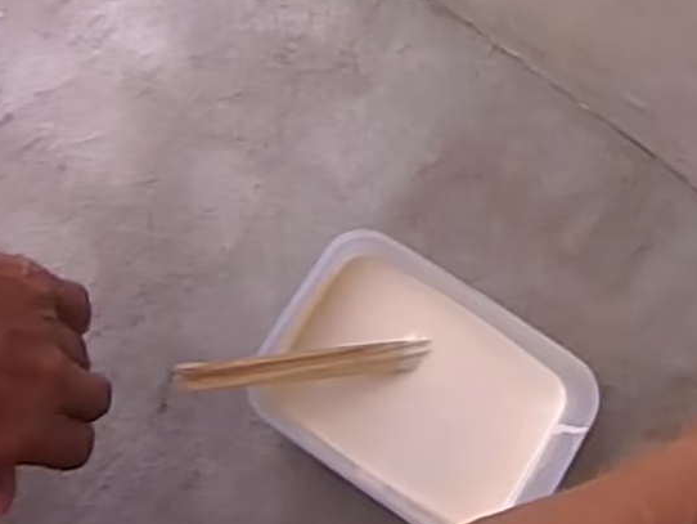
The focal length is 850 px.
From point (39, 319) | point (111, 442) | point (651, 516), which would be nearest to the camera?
point (39, 319)

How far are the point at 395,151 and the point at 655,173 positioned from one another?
195mm

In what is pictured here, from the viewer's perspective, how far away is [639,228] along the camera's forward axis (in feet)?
2.033

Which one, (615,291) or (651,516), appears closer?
(651,516)

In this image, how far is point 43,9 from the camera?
68.3cm

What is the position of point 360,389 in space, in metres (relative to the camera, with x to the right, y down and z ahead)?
(0.009, 0.086, 0.597)

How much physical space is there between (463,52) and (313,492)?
1.119 ft

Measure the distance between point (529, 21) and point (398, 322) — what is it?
22.6 centimetres

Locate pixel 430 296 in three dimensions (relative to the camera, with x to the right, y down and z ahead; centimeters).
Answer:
(5.8, 2.3, 59.8)

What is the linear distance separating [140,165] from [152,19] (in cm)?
12.0

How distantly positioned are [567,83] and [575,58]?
0.173ft

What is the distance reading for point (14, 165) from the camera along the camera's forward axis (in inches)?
26.13

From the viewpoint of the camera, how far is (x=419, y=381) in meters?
0.592

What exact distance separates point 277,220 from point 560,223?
21.1 centimetres

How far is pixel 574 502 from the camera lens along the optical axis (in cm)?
43.9

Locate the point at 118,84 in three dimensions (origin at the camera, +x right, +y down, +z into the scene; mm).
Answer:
(-180, -140, 668)

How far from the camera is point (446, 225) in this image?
0.627 metres

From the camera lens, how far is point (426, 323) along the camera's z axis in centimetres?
59.6

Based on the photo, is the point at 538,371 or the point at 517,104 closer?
the point at 538,371

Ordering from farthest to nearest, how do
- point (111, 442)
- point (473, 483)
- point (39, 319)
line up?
point (111, 442)
point (473, 483)
point (39, 319)

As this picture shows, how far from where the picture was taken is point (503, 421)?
577 mm

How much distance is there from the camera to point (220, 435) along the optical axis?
24.44 inches

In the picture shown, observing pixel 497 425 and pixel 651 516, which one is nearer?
pixel 651 516
